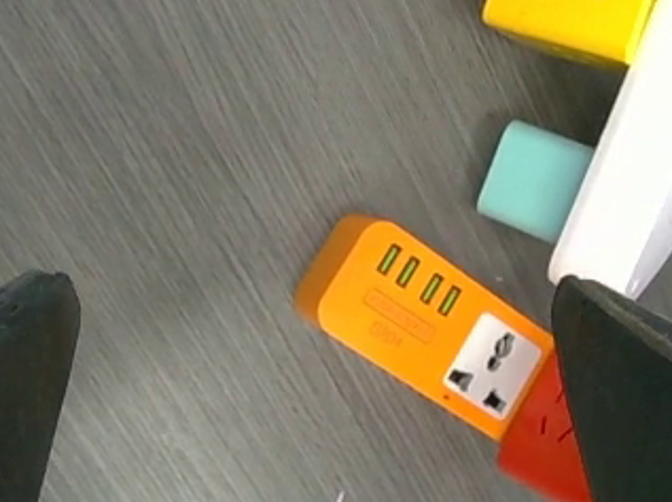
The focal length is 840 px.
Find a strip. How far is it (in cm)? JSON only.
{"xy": [425, 327], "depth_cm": 32.4}
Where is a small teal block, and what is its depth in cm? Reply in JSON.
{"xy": [531, 176], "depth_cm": 33.3}
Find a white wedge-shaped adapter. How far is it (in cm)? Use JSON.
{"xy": [668, 94], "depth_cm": 29.0}
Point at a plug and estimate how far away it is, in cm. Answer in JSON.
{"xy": [552, 439], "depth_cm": 31.8}
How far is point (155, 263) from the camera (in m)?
0.32
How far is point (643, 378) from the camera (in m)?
0.11
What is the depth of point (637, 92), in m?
0.30
